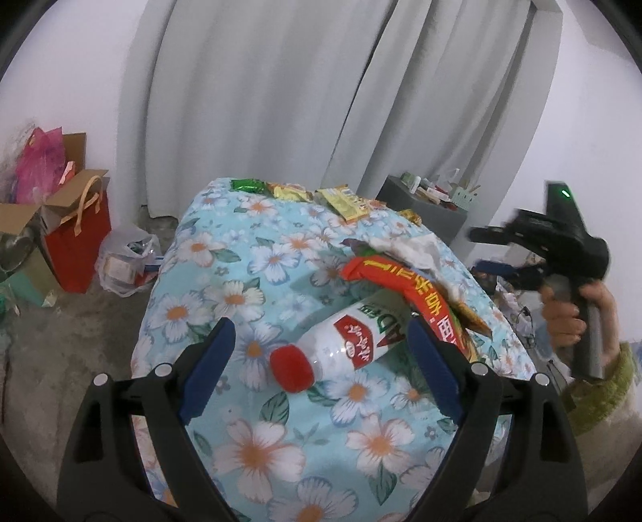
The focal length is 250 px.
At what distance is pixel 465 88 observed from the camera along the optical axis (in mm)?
1104

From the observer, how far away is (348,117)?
3.481 feet

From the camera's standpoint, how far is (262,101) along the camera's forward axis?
2.926 ft

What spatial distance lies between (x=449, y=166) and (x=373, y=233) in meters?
1.43

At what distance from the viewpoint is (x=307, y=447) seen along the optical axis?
0.15m

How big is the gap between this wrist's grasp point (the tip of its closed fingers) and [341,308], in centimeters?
16.2

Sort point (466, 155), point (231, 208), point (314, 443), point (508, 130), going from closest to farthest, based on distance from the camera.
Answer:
1. point (314, 443)
2. point (231, 208)
3. point (508, 130)
4. point (466, 155)

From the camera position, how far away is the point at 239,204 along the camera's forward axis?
409 mm

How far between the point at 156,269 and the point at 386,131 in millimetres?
1251

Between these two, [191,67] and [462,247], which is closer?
[191,67]

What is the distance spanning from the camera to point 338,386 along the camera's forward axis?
0.676 ft

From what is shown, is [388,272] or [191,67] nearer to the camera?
[388,272]

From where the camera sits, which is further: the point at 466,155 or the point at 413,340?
the point at 466,155

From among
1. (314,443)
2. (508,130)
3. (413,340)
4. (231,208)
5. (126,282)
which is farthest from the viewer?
(508,130)

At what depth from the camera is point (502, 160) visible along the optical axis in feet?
4.23

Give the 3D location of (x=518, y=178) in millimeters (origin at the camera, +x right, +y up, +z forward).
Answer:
(1318, 538, 1214)

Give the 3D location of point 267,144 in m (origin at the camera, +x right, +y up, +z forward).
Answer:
(-0.250, 0.518, 1.027)

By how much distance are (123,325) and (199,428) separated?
2.428 feet

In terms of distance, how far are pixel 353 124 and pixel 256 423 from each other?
4.035 feet

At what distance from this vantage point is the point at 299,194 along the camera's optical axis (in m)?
0.50

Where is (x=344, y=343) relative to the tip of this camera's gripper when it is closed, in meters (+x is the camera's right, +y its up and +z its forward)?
(0.018, -0.035, 0.064)

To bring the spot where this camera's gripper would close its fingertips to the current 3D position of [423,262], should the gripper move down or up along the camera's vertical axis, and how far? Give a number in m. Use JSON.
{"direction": "up", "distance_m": 0.030}

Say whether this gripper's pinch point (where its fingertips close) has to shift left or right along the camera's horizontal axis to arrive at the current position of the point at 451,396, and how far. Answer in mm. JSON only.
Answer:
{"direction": "right", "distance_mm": 45}

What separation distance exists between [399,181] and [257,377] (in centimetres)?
147.5

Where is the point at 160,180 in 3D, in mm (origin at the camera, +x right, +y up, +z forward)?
(-780, 372, 962)

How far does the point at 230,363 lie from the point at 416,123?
1517 mm

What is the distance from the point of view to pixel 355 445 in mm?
162
